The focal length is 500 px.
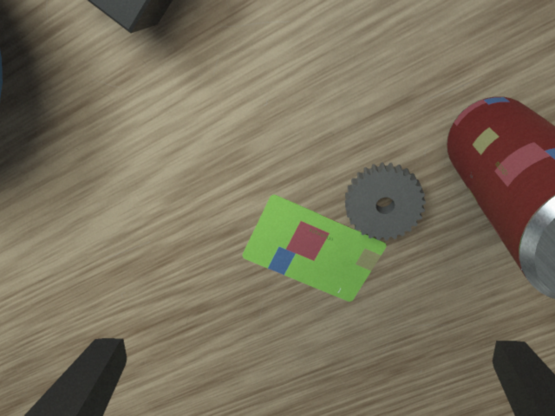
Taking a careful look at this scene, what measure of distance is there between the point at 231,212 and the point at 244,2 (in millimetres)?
131

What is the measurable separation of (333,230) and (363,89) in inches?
3.74

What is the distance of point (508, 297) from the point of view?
1.128ft

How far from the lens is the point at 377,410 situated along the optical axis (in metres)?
0.401

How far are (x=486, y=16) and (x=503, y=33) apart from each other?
1.3 cm

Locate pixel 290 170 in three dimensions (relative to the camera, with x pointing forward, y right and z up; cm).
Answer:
(31.7, 0.8, 2.4)

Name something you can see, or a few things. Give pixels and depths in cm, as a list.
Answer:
- card (312, 249): 34.0 cm
- gear (377, 189): 30.5 cm

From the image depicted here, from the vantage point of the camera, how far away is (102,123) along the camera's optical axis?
315mm

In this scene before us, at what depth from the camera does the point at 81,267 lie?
36.4 centimetres

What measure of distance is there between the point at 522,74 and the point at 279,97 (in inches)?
5.55

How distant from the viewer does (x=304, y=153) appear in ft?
1.021

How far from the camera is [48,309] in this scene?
383mm

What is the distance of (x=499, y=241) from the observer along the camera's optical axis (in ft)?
1.068

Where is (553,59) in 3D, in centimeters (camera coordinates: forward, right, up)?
(27.3, 15.6, 8.4)

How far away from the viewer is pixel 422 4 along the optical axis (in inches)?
10.55
